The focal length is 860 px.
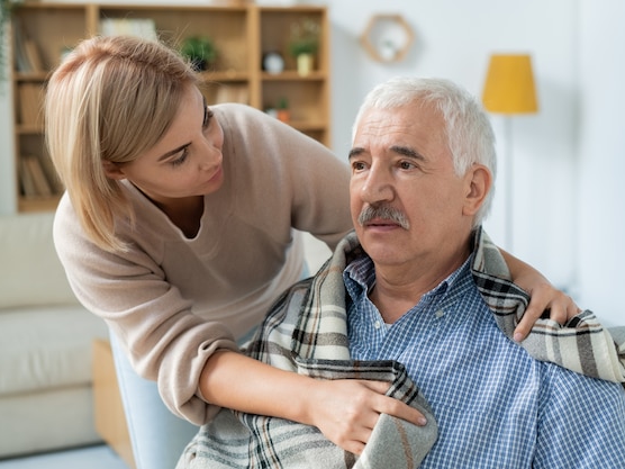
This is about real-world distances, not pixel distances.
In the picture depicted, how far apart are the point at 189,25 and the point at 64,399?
103 inches

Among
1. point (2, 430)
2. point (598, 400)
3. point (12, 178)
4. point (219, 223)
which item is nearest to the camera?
point (598, 400)

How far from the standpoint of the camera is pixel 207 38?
5.20m

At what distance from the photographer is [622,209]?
5.03 metres

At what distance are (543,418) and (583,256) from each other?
445cm

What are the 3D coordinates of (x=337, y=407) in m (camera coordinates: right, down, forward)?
(0.04, 0.28, 1.38)

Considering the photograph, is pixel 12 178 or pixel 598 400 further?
pixel 12 178

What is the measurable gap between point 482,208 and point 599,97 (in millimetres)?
4076

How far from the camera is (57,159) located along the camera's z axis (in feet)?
5.12

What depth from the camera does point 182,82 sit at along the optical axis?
5.08 feet

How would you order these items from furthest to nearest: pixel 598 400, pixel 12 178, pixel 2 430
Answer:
pixel 12 178 > pixel 2 430 > pixel 598 400

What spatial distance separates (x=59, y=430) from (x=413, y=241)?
2433mm

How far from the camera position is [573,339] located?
4.47 feet

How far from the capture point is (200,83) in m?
1.67

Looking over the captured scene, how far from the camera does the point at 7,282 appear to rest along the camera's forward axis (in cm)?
403

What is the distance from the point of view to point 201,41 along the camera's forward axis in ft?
16.8

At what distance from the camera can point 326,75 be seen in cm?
525

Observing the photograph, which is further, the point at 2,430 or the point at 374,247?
the point at 2,430

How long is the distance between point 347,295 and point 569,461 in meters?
0.53

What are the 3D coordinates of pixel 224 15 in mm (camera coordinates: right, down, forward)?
(-544, -1351, 5322)

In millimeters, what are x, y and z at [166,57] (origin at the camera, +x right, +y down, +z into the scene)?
(-263, -319, 1561)

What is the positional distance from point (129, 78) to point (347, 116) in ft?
13.5

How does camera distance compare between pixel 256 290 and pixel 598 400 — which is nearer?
pixel 598 400
